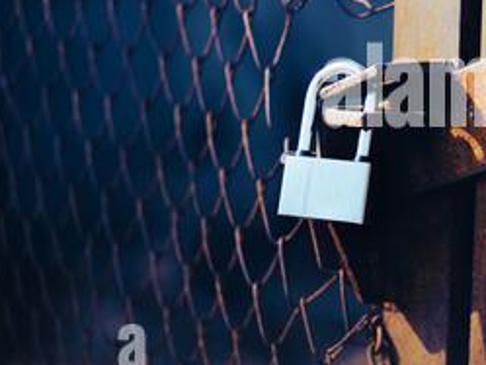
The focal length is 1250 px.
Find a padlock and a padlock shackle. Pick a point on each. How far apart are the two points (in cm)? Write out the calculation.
Padlock: at (326, 174), depth ~ 64.3 cm
Padlock shackle: at (313, 104), depth ~ 65.6 cm
Offset in the image plane ~ 3.7 cm
Depth offset = 65.6 - 64.3 = 1.3 cm
Distance = sqrt(offset in the image plane**2 + depth offset**2) = sqrt(3.7**2 + 1.3**2) = 3.9 cm
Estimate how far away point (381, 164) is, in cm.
66.1
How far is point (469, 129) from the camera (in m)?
0.641
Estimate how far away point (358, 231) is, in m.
0.670
